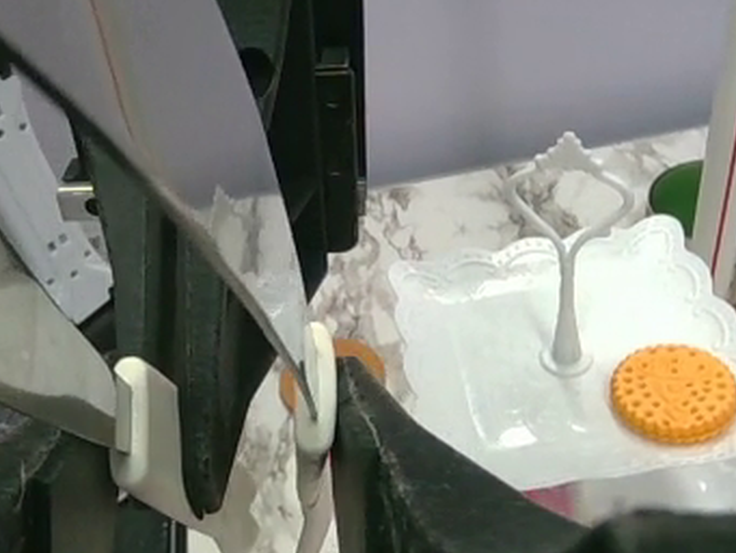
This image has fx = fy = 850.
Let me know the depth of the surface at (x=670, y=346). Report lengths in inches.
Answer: 15.0in from the camera.
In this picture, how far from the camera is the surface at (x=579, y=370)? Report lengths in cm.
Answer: It's 39.3cm away.
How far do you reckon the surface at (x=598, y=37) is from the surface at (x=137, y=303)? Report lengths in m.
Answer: Roughly 0.823m in a straight line.
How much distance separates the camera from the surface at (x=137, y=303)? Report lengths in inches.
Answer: It's about 5.9in away.
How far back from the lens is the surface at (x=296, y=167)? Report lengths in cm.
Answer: That's 18.8cm.
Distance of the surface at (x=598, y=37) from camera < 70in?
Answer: yes
